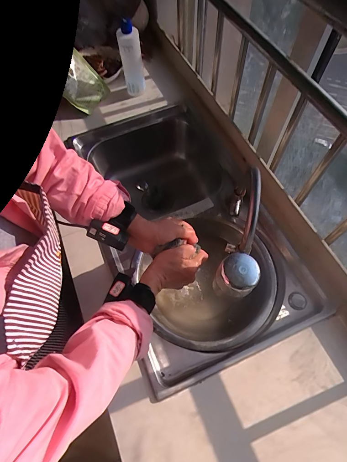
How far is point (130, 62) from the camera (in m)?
0.818
